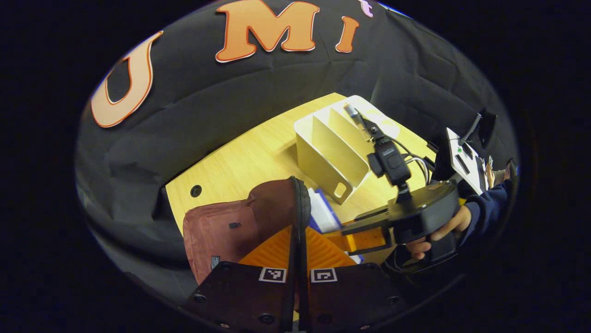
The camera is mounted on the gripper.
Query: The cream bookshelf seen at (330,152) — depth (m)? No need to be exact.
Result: 0.46 m
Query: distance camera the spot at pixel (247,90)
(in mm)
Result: 430 mm
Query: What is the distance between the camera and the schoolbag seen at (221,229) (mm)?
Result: 316 mm
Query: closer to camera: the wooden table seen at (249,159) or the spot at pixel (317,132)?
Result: The spot at pixel (317,132)
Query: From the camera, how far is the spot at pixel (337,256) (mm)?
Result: 85 mm
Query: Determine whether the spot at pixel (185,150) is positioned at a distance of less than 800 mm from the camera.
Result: Yes
